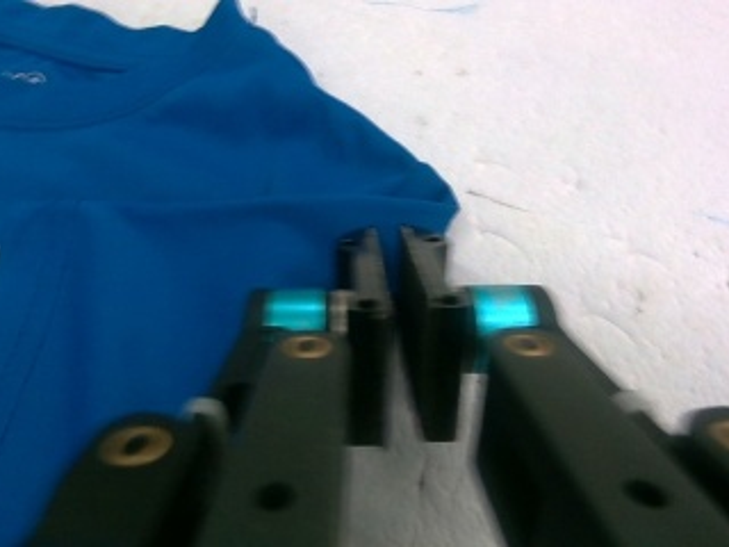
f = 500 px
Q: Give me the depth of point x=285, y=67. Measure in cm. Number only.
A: 13.6
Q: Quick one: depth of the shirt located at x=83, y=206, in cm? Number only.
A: 12.7
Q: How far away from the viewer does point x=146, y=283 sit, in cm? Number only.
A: 10.9
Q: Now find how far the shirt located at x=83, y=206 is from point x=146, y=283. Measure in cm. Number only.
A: 3.7
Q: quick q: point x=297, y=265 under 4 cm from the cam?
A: No
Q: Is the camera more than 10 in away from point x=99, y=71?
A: No
